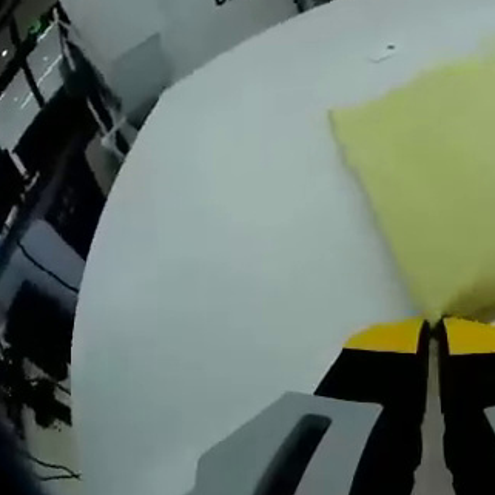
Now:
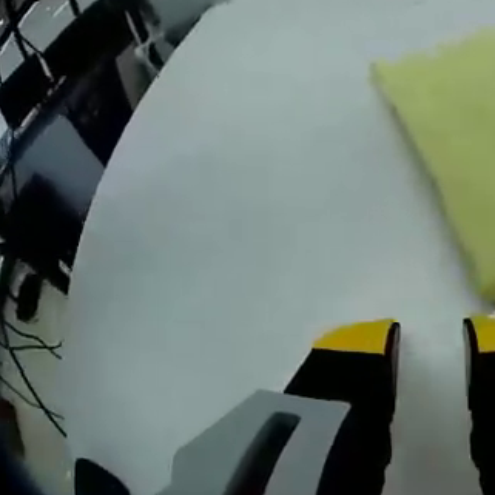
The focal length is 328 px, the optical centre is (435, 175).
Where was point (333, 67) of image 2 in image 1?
[285, 172]
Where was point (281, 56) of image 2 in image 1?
[226, 158]
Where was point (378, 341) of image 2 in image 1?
on the gripper
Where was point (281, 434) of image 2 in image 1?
on the gripper
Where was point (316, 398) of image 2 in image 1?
on the gripper
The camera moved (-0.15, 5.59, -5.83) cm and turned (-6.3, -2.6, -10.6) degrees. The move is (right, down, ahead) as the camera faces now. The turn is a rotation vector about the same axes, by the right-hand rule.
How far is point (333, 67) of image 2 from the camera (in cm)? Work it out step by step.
Same point in image 1: (285, 172)
Lens distortion: too large to triangulate
Depth by eye: about 28.9 cm
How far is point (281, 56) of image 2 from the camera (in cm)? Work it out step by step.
Same point in image 1: (226, 158)
Lens distortion: too large to triangulate
Depth by eye: about 33.0 cm
